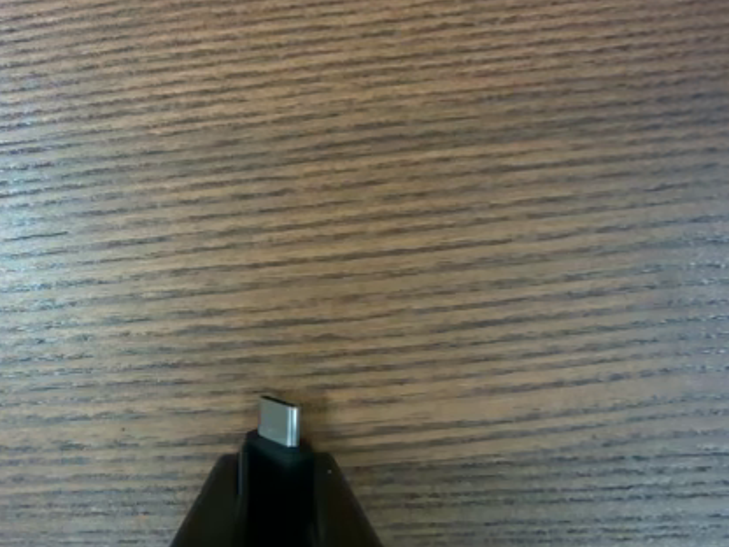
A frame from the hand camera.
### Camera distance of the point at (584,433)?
about 9.9 centimeters

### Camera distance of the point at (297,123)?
about 9.2 centimeters

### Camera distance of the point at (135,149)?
about 9.0 centimeters

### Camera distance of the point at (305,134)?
about 9.2 centimeters

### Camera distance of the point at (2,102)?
about 8.8 centimeters

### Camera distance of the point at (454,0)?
about 9.2 centimeters

